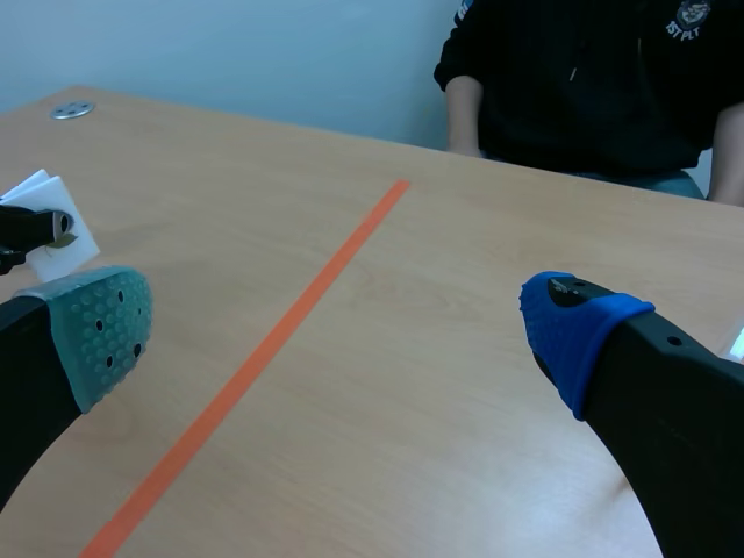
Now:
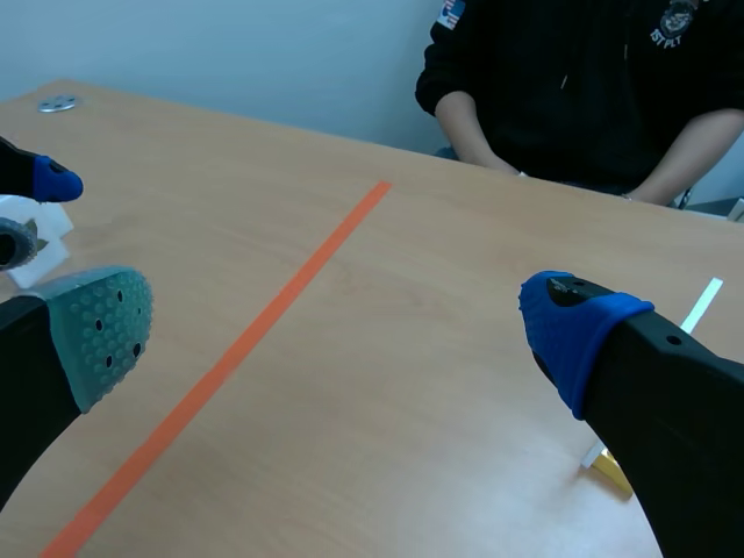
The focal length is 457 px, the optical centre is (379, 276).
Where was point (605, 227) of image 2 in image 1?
[632, 222]
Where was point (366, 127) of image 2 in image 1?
[378, 125]
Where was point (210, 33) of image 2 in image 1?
[221, 34]
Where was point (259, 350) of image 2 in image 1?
[282, 356]
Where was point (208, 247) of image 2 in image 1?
[226, 251]
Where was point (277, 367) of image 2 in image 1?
[301, 374]
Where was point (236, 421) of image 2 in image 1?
[261, 430]
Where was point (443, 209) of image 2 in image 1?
[464, 207]
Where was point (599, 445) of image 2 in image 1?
hidden
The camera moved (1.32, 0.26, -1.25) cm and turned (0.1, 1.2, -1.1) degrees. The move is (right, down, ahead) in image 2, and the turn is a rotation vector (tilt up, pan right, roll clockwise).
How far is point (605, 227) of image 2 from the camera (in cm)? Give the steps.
In image 1: (632, 222)
Lens distortion: small
Without the rotation = (632, 222) rotated by (-0.1, -1.2, 1.1) degrees = (621, 228)
Shift in x = 621 - 605 = 16 px
Pixels from centre = 621 - 379 = 242 px
Depth = (focal length × move right - pixels from centre × move ahead) / shift = (457 × 1.32 - 242 × (-1.25)) / 16 = (603.24 - (-302.5)) / 16 = 905.74 / 16 = 56.6 cm
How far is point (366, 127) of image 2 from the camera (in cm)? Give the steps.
In image 1: (378, 125)
Lens distortion: small
Without the rotation = (378, 125) rotated by (-0.1, -1.2, 1.1) degrees = (371, 126)
Shift in x = 371 - 366 = 5 px, too small to triangulate
Depth ≈ 110.0 cm
